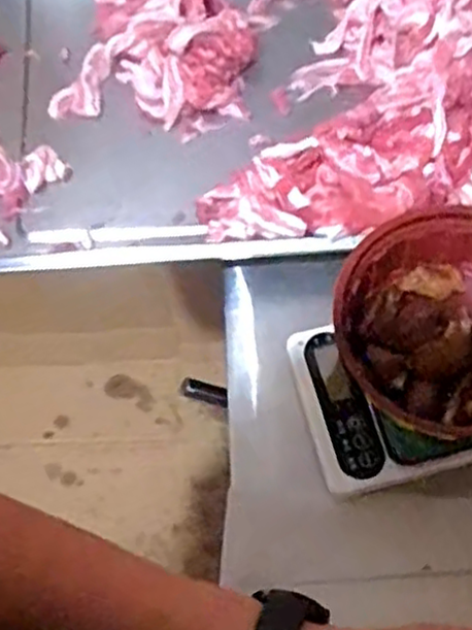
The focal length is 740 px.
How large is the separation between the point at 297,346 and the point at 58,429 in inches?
42.67

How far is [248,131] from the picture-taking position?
718mm

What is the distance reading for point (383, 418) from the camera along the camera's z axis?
0.531 metres

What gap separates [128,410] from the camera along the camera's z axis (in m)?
1.549

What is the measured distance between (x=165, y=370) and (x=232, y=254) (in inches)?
38.29

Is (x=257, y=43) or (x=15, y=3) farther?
(x=15, y=3)

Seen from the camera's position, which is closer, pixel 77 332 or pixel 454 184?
pixel 454 184

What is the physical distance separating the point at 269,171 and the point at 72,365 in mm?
1050

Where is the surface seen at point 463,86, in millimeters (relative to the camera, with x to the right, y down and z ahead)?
(177, -175, 586)

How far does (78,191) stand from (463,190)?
336 mm

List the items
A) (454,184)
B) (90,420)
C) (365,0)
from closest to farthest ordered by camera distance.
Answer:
(454,184) < (365,0) < (90,420)

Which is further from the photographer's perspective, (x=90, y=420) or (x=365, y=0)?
(x=90, y=420)

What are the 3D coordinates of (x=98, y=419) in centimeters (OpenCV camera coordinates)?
(-28.1, 21.9, 156.0)

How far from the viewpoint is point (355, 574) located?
0.517m

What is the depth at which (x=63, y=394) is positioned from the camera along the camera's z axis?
1.568 meters

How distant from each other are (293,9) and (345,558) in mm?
543

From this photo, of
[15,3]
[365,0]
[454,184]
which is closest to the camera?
[454,184]

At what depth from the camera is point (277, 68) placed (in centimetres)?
73.0

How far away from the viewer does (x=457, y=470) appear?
54.9 centimetres

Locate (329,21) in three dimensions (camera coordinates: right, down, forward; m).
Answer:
(0.094, -0.280, 0.763)

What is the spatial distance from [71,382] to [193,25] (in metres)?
0.999

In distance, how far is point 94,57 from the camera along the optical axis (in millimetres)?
737

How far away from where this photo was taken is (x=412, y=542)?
52.4 cm
